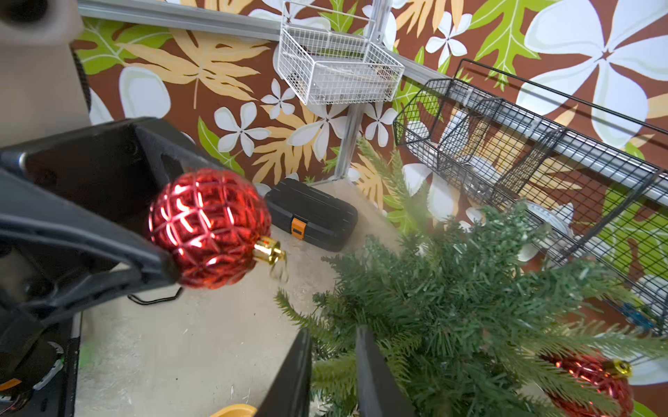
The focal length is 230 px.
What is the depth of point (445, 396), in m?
0.165
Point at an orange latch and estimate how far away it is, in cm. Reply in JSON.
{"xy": [297, 225], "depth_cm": 59.2}
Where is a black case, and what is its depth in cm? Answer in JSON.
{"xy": [295, 200], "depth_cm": 63.2}
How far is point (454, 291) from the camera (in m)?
0.186
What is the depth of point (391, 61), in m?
0.588
